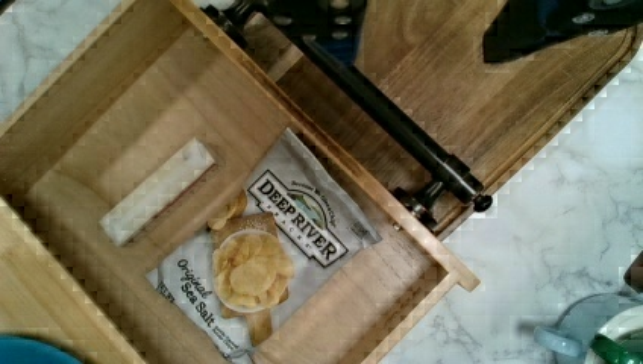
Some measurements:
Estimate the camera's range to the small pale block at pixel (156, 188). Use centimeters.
The small pale block at pixel (156, 188) sits about 41.2 cm away.
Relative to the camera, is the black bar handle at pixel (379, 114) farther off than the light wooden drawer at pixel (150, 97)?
Nope.
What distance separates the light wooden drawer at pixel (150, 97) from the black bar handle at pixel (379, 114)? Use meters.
About 0.229 m apart.
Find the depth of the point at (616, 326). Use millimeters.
It's about 357 mm away.
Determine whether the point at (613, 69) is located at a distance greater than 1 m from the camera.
Nope.
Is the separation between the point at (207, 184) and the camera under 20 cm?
Nope.
